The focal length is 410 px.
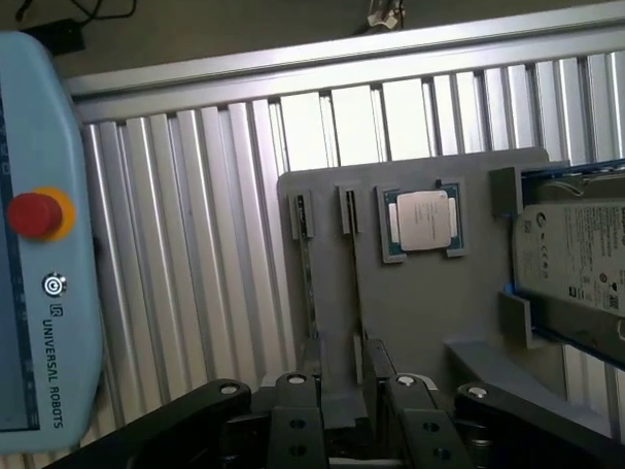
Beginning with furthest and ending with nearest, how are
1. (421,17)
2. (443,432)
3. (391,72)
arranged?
(421,17), (391,72), (443,432)

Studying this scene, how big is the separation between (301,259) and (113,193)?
15.8 centimetres

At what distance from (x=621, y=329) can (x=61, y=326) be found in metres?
0.343

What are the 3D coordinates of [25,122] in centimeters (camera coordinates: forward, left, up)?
(27.2, 19.7, 7.7)

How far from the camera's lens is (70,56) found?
1.164 metres

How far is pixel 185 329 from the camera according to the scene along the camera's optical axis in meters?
0.322

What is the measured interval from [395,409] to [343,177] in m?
0.232

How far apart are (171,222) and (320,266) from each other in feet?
0.405

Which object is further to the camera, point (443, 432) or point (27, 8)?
point (27, 8)

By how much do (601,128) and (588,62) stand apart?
0.052m

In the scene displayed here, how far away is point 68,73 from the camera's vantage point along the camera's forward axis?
1.168m

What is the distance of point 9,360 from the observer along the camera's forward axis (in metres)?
0.285

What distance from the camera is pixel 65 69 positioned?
1.166 m

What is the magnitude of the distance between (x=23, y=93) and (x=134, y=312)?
176 millimetres

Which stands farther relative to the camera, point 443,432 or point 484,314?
point 484,314

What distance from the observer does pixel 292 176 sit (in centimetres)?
31.1

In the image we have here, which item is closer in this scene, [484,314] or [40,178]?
[40,178]

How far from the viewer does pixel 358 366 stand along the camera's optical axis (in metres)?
0.309

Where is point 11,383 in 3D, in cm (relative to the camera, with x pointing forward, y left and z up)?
(28.6, 21.7, -10.8)

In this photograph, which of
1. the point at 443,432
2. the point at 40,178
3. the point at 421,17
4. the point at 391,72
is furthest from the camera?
the point at 421,17

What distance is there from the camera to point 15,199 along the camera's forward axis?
255 millimetres

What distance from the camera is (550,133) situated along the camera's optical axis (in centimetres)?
31.6

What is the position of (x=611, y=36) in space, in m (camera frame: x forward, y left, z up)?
(0.314, -0.230, 0.153)
